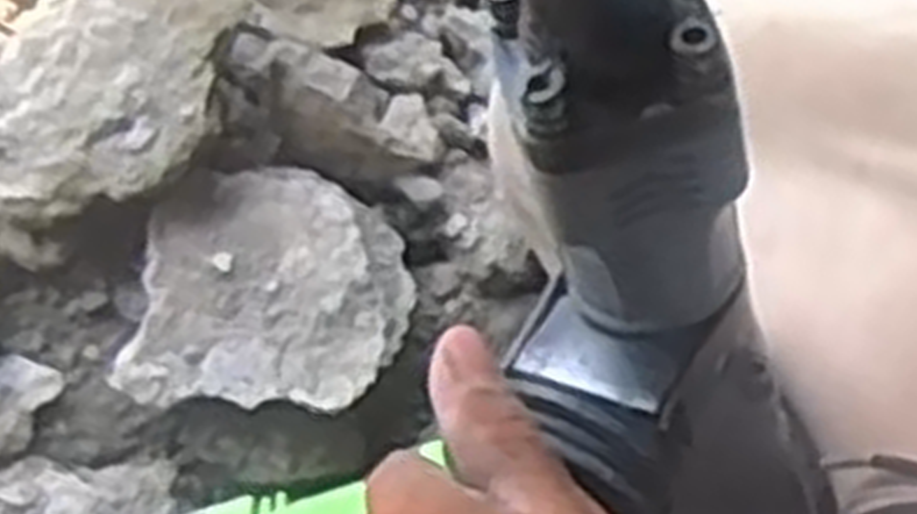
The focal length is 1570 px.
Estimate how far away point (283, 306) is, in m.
0.660
